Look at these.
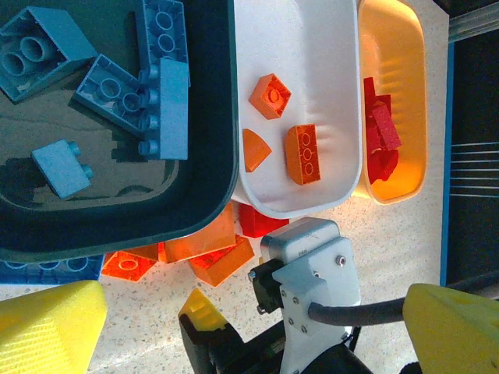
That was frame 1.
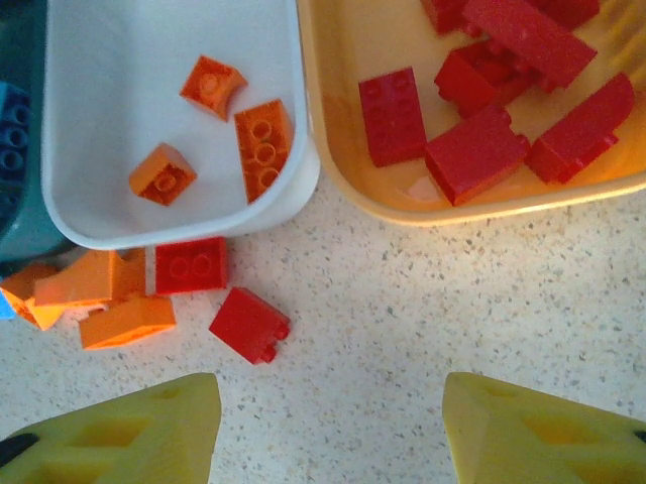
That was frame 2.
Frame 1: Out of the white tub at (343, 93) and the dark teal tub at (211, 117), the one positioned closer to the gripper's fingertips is the dark teal tub.
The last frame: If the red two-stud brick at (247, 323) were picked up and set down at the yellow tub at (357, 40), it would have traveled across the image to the right.
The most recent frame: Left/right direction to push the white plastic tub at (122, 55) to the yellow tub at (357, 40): right.
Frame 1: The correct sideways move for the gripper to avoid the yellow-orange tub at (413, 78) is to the left.
